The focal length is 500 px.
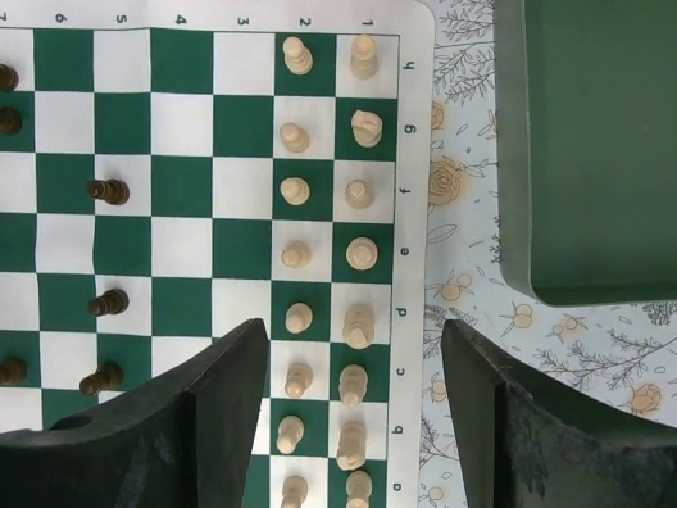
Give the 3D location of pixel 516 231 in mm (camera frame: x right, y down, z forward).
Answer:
(95, -12, 266)

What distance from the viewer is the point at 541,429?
0.235 ft

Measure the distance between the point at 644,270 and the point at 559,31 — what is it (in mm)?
152

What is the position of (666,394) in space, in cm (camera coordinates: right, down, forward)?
(20.5, 8.8, 30.1)

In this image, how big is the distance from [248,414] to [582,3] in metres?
0.302

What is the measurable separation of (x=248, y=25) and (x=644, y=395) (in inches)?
13.11

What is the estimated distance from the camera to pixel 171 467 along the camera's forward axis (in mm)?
78

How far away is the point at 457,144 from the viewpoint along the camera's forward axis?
302mm

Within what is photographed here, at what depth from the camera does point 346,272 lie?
308 mm

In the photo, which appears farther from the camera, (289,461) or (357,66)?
(289,461)

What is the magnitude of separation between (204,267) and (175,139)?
0.080m

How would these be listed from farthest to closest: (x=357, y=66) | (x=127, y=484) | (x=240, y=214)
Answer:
1. (x=240, y=214)
2. (x=357, y=66)
3. (x=127, y=484)

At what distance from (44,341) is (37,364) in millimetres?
16

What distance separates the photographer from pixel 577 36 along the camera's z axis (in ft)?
0.966

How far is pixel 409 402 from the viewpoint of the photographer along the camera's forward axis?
0.309 meters

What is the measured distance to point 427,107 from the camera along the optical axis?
0.988ft

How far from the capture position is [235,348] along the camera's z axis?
4.73 inches

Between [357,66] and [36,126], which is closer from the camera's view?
[357,66]

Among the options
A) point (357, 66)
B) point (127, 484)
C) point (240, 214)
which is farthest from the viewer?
point (240, 214)

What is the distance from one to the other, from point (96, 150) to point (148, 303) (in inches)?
3.89

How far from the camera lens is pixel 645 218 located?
11.65 inches

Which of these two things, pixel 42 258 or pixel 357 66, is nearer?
pixel 357 66

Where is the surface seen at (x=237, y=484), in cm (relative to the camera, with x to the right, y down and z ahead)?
(-2.4, 5.5, 11.8)
